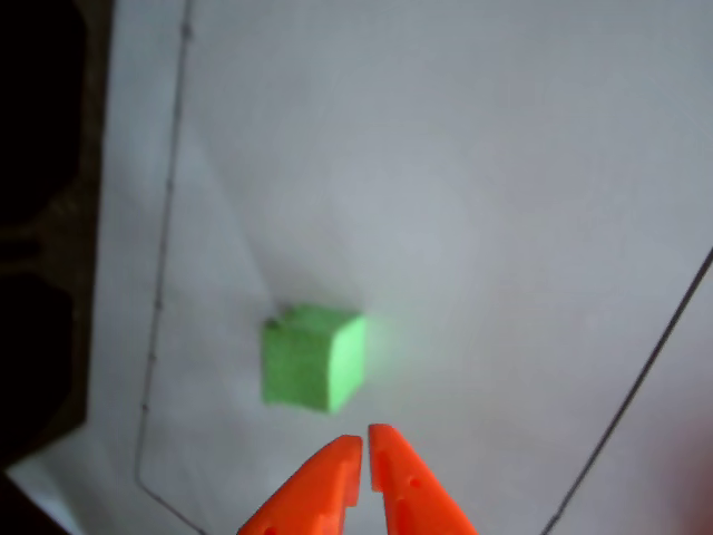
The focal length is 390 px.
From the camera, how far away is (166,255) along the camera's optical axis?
0.686 feet

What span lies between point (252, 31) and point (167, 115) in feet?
0.197

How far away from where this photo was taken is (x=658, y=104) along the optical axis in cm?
12.0

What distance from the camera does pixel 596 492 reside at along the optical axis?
154 mm

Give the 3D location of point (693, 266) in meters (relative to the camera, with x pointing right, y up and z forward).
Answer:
(0.105, 0.002, 0.119)

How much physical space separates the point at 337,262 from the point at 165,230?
0.326 feet

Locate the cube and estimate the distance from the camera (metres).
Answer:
[312, 359], 0.150 metres

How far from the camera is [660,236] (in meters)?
0.122

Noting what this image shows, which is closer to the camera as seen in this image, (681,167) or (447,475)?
(681,167)

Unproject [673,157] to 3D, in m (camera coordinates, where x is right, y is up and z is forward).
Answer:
(0.099, 0.036, 0.119)

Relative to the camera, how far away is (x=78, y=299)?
8.66 inches

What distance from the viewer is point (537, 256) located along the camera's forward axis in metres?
0.142

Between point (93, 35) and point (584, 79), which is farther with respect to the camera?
point (93, 35)

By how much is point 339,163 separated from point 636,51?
4.30 inches

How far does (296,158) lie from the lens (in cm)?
17.5

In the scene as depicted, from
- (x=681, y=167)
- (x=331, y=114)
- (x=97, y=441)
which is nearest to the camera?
(x=681, y=167)

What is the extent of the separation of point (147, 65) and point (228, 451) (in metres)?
0.209

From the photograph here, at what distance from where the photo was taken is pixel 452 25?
14.2cm
